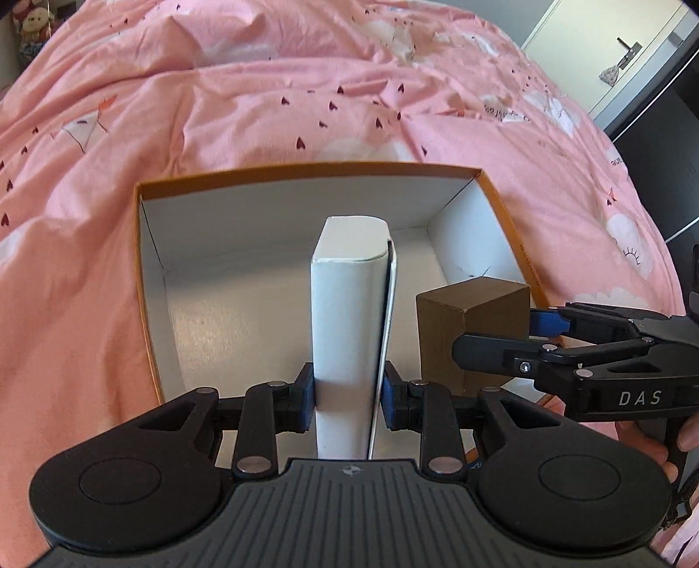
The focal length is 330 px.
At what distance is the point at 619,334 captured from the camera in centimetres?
15.1

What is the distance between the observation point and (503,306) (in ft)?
0.527

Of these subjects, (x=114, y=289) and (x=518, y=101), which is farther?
(x=518, y=101)

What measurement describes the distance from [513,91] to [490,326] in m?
0.818

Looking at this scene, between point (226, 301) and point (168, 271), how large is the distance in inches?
2.42

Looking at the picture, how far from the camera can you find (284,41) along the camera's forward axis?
403 mm

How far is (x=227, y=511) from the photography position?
0.044m

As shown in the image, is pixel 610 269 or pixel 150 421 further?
pixel 610 269

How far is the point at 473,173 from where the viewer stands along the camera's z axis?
28.8cm

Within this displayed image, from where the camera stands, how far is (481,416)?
0.091m

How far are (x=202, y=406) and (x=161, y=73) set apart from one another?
0.507 metres

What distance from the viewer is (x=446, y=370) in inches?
6.59

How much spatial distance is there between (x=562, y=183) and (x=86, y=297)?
549 millimetres

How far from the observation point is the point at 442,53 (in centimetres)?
64.9

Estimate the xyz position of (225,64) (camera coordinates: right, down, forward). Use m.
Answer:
(-0.200, -0.363, 0.398)

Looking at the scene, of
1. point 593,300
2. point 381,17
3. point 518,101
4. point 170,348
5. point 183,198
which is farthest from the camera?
point 518,101

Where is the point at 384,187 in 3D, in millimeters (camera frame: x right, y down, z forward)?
(29, -90, 270)

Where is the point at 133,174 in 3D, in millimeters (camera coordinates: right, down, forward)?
(-202, -110, 240)

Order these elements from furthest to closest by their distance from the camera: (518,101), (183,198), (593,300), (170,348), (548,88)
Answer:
(548,88) > (518,101) > (593,300) > (170,348) > (183,198)

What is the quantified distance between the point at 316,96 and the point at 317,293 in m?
0.352

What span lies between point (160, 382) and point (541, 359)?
178mm

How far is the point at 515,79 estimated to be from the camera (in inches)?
28.28

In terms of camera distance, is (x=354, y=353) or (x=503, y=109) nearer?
(x=354, y=353)
